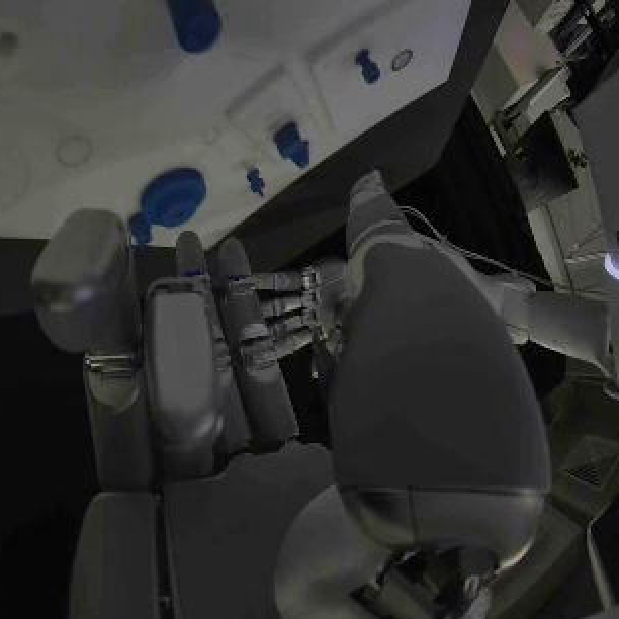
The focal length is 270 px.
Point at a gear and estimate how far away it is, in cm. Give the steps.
Pixel: (170, 197)
Endpoints: (172, 170), (172, 227)
Apparent span = 227 - 170 = 57 px
True span: about 4.3 cm
Distance from the camera = focal length * true span / apparent span = 270 * 4.3 / 57 = 20.4 cm
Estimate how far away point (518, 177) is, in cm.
111.2
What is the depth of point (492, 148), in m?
1.09
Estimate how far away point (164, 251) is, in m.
0.32
